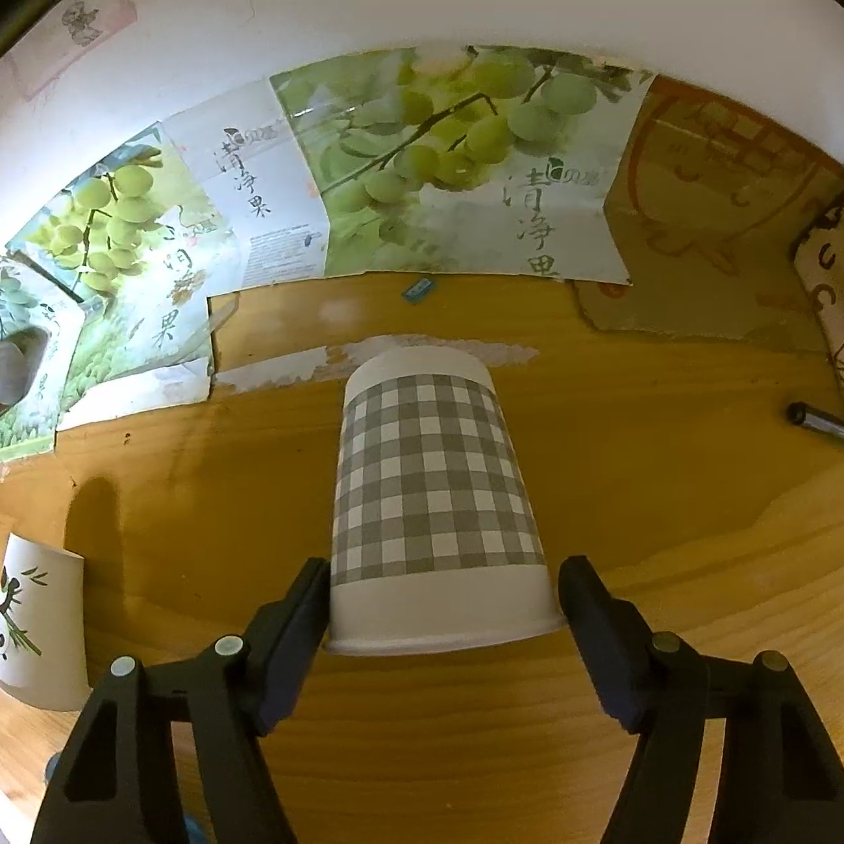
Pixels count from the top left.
> Ignore everything else; how wide is the grey checked paper cup? Answer in cm.
~5.3 cm
> What is the direct line distance between the wooden table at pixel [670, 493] and the grey checked paper cup at pixel [429, 500]? Answer in cm.
~11.6 cm
